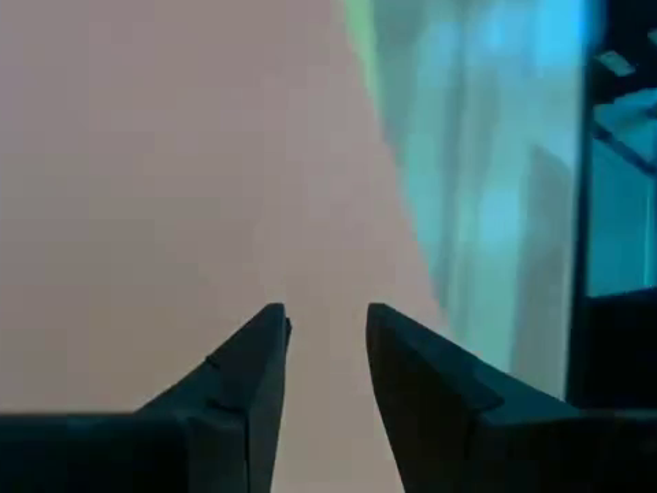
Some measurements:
Taking depth into account, the spot at pixel column 244, row 155 and the spot at pixel column 100, row 322 are 77 millimeters apart.
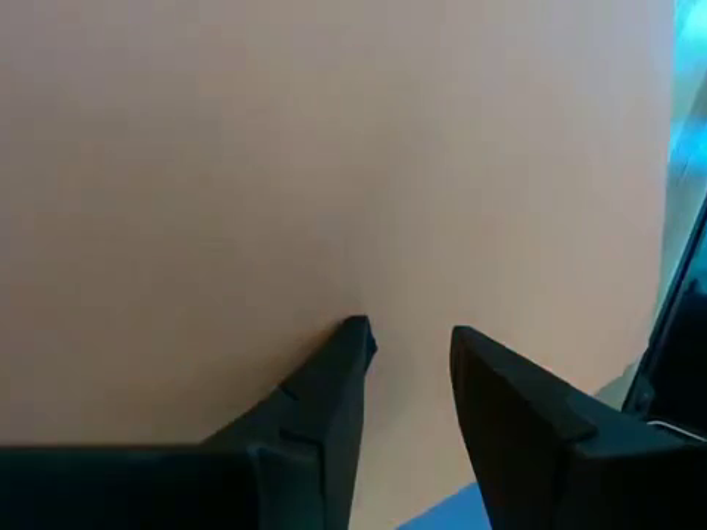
Taking depth into account, the spot at pixel column 21, row 97 and the spot at pixel column 158, row 240 are 30 millimeters apart.
